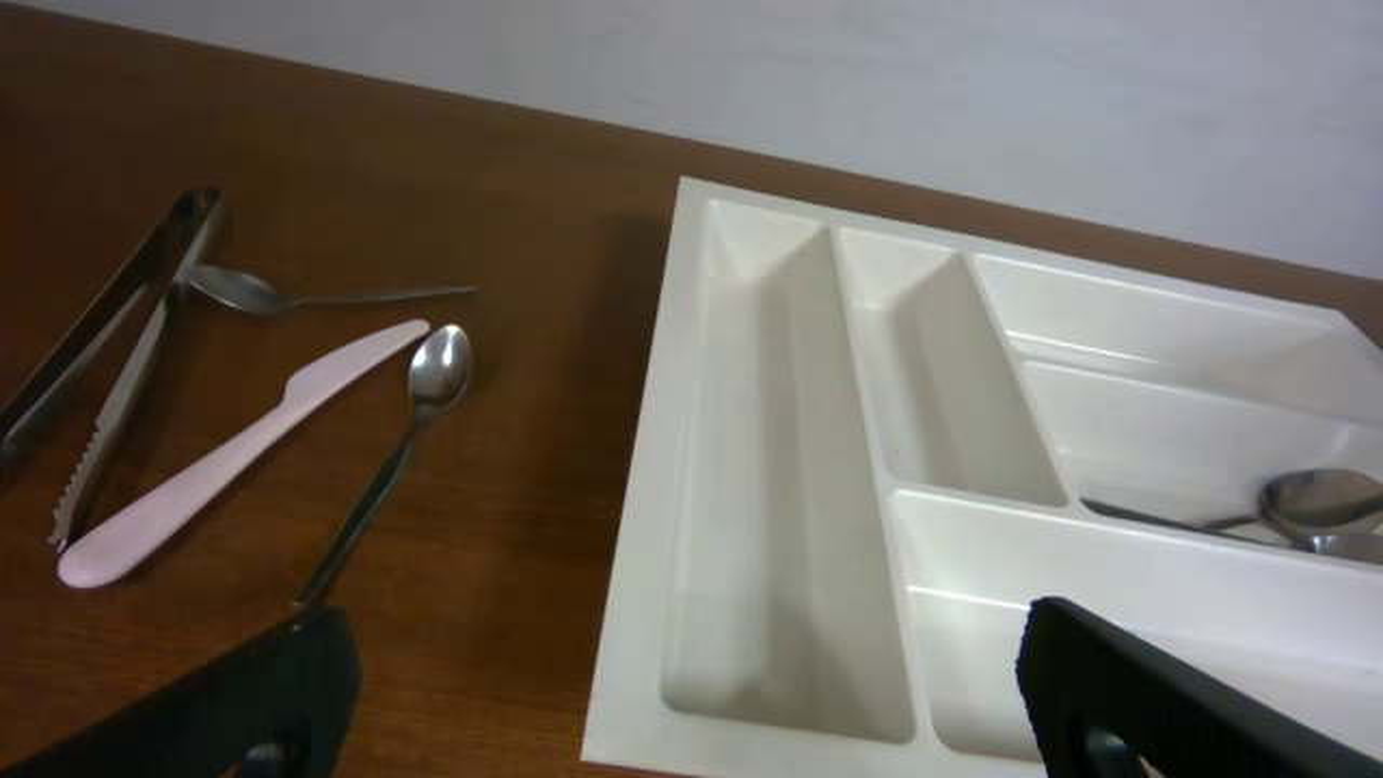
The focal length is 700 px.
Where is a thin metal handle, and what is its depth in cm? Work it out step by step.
Position in the image: (361, 515)
Opposite edges: (304, 605), (418, 428)
Span in the image = sqrt((418 - 304)^2 + (605 - 428)^2) = 211 px
Actual span: about 8.4 cm
Depth = focal length * actual span / span in the image = 700 * 8.4 / 211 = 27.9 cm
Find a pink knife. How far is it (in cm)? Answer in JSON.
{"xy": [132, 532], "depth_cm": 23.4}
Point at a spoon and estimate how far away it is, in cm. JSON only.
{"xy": [439, 370], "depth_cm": 30.7}
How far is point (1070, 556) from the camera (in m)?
0.270
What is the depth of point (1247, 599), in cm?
28.0
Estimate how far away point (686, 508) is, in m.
0.296
